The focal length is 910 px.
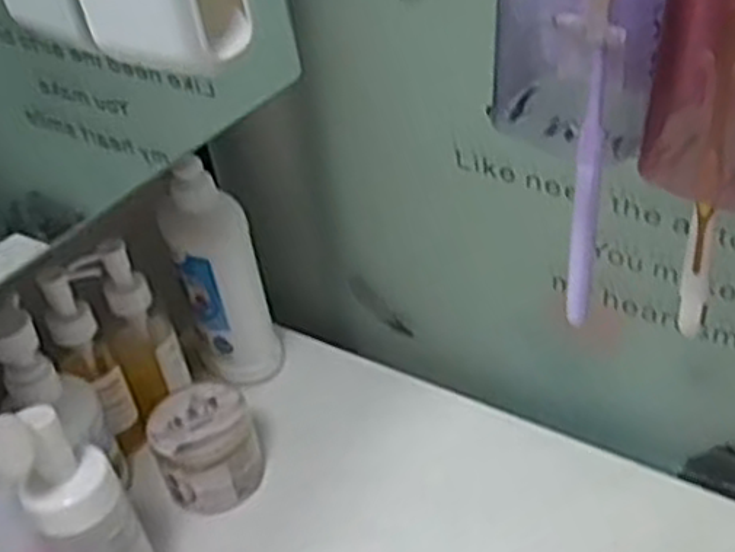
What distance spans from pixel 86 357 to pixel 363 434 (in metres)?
0.20

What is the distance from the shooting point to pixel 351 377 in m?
0.77

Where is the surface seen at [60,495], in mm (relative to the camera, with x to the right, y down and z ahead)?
(-161, 119, 562)

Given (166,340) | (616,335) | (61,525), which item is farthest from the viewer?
(166,340)

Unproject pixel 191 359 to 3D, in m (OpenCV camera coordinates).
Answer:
(-0.131, 0.064, 0.776)

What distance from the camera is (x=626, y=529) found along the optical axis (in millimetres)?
608

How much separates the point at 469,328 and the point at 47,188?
465 millimetres

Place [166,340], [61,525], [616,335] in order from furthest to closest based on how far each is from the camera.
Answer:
[166,340]
[616,335]
[61,525]

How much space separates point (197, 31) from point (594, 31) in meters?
0.19

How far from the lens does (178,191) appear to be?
0.69 meters

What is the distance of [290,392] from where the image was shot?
76.9 centimetres

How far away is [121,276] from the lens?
26.78 inches

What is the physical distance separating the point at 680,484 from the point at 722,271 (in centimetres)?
18.7

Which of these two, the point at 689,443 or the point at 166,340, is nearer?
the point at 689,443

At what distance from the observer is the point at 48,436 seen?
534 millimetres

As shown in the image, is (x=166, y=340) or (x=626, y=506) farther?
(x=166, y=340)

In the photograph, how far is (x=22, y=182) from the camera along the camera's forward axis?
0.97 metres

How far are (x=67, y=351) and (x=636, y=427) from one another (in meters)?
0.40

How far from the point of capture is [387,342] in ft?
2.54

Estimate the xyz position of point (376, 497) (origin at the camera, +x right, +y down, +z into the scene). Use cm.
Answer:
(1.1, 16.0, 68.8)

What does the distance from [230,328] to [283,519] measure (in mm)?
150

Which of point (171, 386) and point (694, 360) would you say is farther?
point (171, 386)

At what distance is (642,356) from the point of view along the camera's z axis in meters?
0.63
